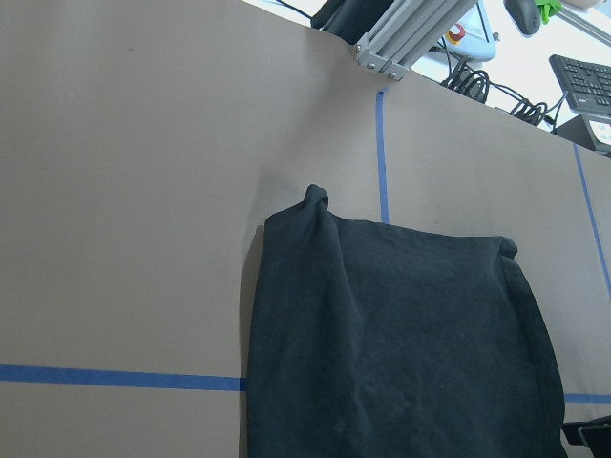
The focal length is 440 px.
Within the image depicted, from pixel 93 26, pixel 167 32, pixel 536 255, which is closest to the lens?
pixel 93 26

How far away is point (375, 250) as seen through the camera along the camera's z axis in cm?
44.6

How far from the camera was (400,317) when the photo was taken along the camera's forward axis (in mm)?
432

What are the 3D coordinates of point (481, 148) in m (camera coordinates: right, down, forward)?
(0.240, -0.114, 0.607)

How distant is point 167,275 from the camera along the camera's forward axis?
351 mm

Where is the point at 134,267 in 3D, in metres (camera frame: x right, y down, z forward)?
(-0.132, 0.028, 0.342)

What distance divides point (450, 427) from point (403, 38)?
0.414m

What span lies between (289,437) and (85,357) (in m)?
0.162

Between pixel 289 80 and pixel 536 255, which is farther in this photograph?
pixel 536 255

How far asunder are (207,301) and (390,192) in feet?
0.804

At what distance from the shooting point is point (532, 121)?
788 millimetres

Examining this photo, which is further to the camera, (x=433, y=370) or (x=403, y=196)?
(x=403, y=196)

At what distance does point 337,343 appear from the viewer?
37.0 cm

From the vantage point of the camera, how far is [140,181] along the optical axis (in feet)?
1.206

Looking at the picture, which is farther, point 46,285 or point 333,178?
point 333,178

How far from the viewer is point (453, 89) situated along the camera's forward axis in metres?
0.734

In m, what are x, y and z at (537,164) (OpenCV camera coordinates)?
(0.344, -0.100, 0.658)

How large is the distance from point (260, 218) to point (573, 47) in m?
1.086

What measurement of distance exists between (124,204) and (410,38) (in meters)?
0.361

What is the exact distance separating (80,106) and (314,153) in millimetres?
220

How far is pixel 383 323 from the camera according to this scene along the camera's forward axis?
1.378 feet

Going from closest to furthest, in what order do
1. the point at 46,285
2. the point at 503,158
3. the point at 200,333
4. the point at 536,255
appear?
the point at 46,285 < the point at 200,333 < the point at 536,255 < the point at 503,158

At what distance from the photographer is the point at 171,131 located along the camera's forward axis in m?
0.397
